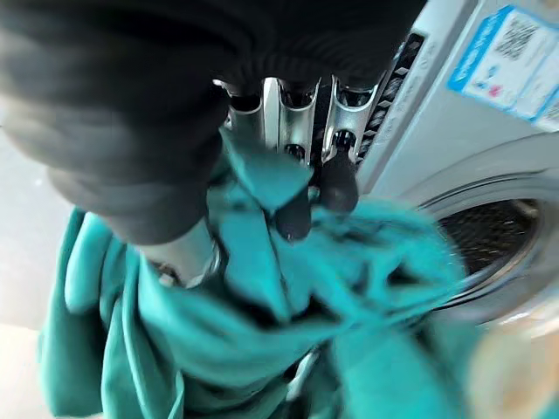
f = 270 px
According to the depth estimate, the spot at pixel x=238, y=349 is 13.0 cm from the camera.
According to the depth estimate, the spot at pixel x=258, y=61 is 7.0 cm from the camera.
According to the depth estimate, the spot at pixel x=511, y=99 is 24.5 cm from the camera.
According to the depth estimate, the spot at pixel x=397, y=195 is 31.1 cm from the camera.
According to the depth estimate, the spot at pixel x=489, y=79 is 23.6 cm from the camera.
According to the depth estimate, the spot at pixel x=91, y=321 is 13.4 cm from the camera.
